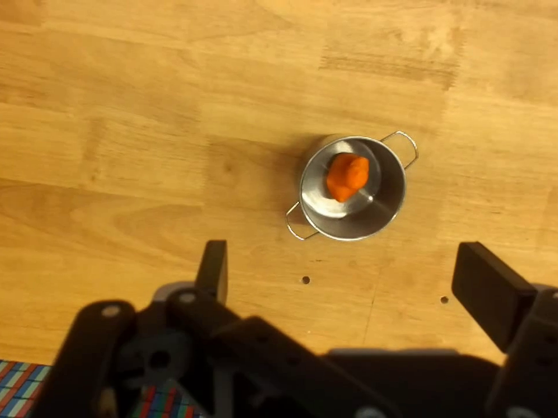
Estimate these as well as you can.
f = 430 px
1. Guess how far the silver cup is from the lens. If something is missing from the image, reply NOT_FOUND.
The camera is 432 mm from the silver cup.
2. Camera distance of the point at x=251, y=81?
About 421 mm from the camera.
